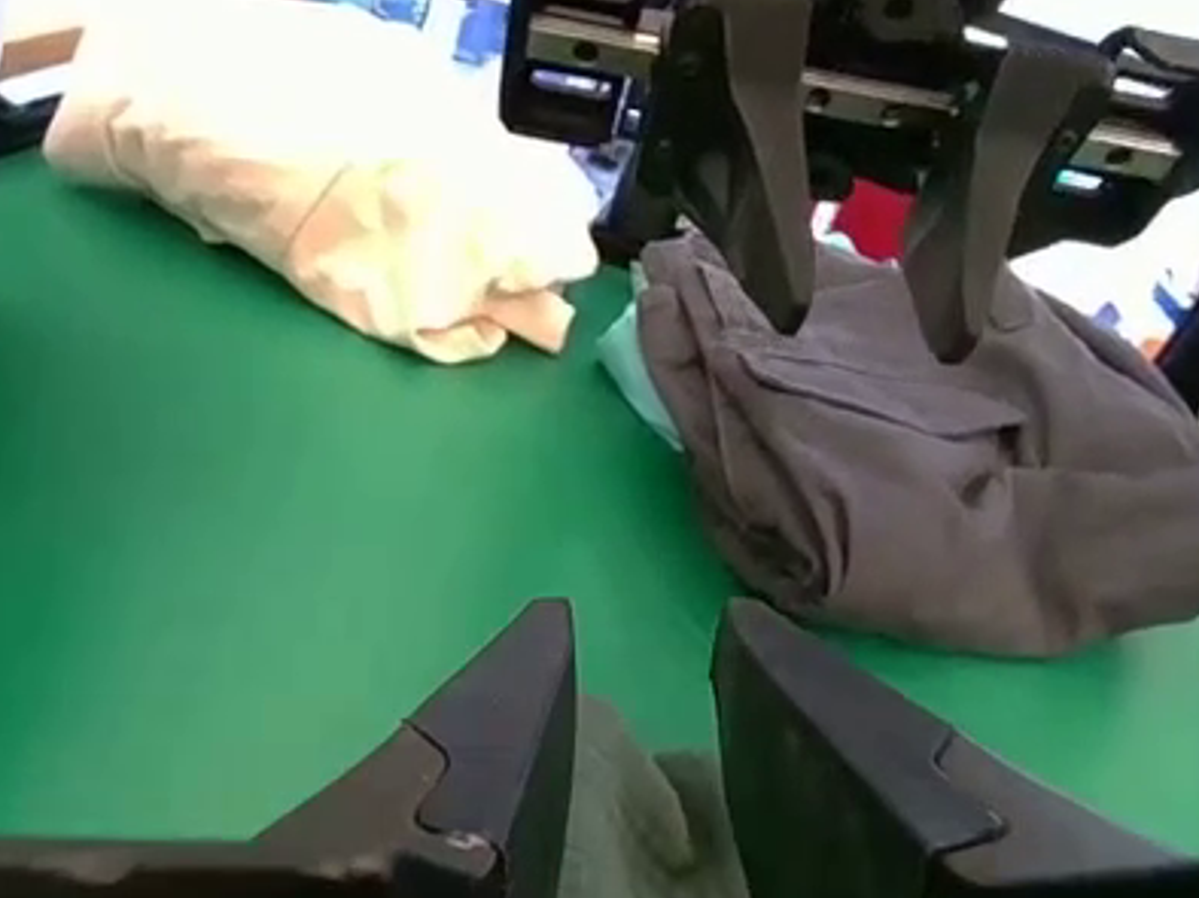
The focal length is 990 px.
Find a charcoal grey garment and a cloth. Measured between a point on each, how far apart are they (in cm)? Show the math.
Charcoal grey garment: at (984, 506), depth ~ 42.2 cm
Cloth: at (281, 114), depth ~ 51.5 cm
Gap across the image ~ 38.3 cm
Depth gap = 51.5 - 42.2 = 9.3 cm
Total distance = sqrt(gap across the image**2 + depth gap**2) = sqrt(38.3**2 + 9.3**2) = 39.4 cm
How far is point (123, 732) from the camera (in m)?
0.291
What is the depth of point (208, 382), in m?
0.445
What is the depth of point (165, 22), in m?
0.544
